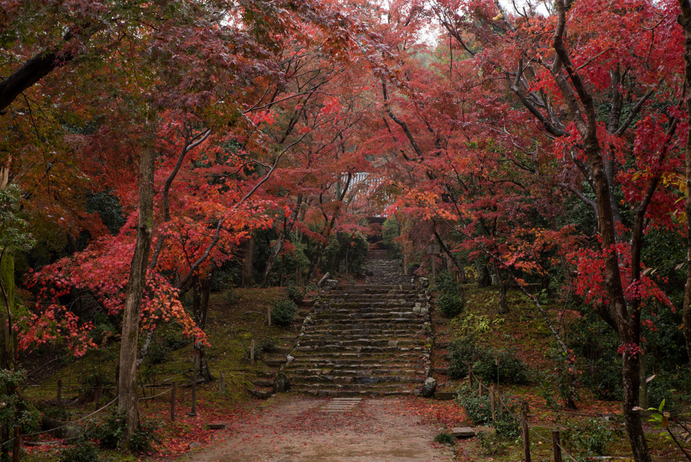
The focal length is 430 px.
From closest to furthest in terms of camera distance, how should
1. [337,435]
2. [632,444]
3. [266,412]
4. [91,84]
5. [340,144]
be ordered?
[632,444] < [91,84] < [337,435] < [266,412] < [340,144]

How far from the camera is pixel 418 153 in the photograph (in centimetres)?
1422

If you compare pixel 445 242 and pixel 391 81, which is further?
pixel 445 242

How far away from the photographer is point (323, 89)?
12.7 m

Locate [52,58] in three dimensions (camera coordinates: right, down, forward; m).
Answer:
(-3.16, -1.86, 4.65)

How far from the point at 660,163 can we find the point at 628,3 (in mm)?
3340

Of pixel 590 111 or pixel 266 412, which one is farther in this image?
pixel 266 412

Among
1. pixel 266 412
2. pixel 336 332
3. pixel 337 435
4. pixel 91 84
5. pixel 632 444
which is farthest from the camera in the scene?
pixel 336 332

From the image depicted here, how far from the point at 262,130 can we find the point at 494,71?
293 inches

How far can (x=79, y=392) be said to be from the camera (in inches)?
446

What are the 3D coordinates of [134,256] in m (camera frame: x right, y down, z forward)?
(-3.51, 0.42, 7.19)

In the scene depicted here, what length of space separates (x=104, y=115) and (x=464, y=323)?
12.4 meters

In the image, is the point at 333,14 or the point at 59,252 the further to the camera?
the point at 59,252

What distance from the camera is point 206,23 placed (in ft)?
18.0

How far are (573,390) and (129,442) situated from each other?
7.89 m

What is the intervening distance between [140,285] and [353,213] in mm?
24446

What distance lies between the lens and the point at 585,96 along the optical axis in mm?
4758

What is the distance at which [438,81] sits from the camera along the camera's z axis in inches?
544

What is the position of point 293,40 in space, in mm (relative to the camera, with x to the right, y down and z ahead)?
(-1251, -4620, 10461)

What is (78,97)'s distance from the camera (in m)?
6.07

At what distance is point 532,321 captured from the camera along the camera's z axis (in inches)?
543

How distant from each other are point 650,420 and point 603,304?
12.5 ft

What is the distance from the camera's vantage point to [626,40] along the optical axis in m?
5.97
